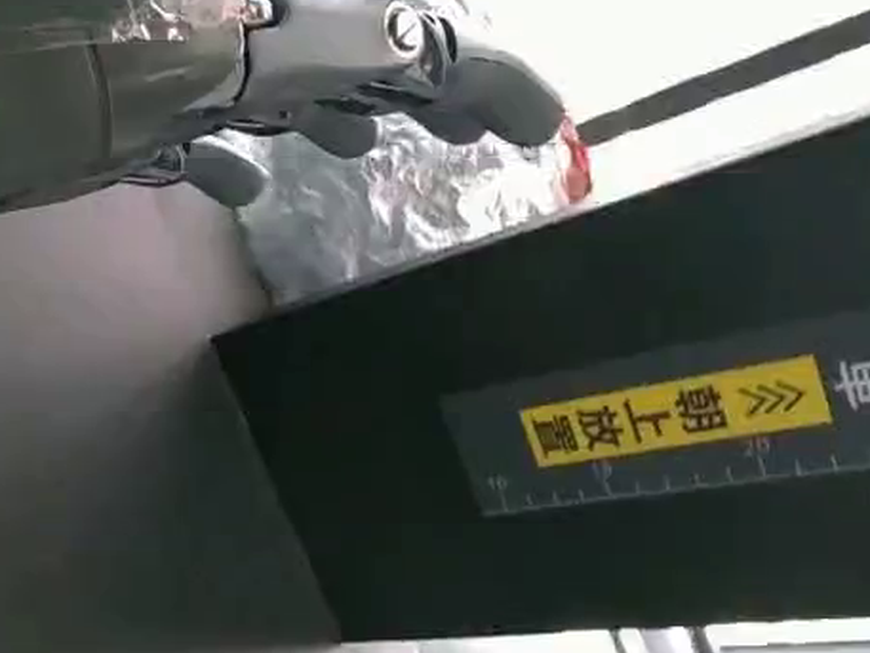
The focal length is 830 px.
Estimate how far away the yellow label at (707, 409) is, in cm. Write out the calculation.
True span ~ 8.5 cm
Opposite edges: (529, 443), (823, 388)
Span in pixels = sqrt((823 - 529)**2 + (443 - 388)**2) = 299 px
Distance = focal length * true span / span in pixels = 830 * 8.5 / 299 = 23.6 cm
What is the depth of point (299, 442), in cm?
31.2
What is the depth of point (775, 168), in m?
0.208
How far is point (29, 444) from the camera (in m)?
0.248
